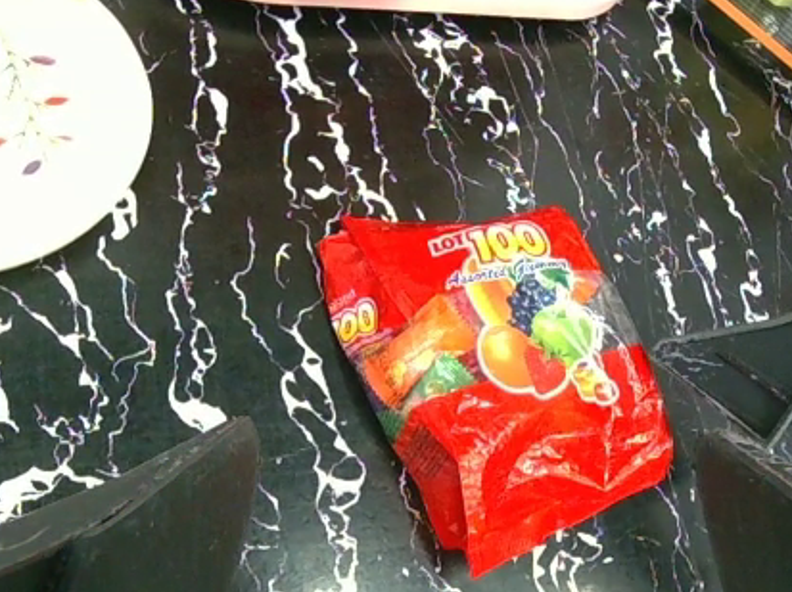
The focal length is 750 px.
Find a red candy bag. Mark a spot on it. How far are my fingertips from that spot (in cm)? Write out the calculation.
Where the fingertips would meet: at (482, 439), depth ≈ 14.9 cm
Red candy bag: at (486, 334), depth ≈ 37.9 cm
Forward = object depth - fingertip depth = 37.9 - 14.9 = 23.0 cm
Right of the fingertips ≈ -0.1 cm
Down from the fingertips ≈ -2.3 cm
Total distance = sqrt(forward^2 + right^2 + down^2) = sqrt(23.0^2 + (-0.1)^2 + (-2.3)^2) = 23.1 cm
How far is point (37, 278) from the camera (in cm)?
36.3
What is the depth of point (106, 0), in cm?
43.4
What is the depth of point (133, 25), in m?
0.43
